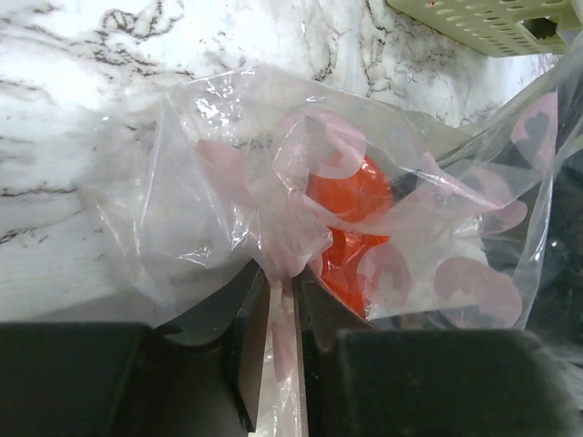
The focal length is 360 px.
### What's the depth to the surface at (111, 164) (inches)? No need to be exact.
Roughly 4 inches

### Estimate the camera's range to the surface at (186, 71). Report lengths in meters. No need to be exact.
Roughly 0.12 meters

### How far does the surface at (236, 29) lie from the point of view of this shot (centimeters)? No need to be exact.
Roughly 13 centimeters

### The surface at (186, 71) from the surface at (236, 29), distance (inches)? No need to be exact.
Roughly 1 inch

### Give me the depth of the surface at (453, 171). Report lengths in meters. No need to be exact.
Roughly 0.16 meters

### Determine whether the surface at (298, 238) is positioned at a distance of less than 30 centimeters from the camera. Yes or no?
Yes

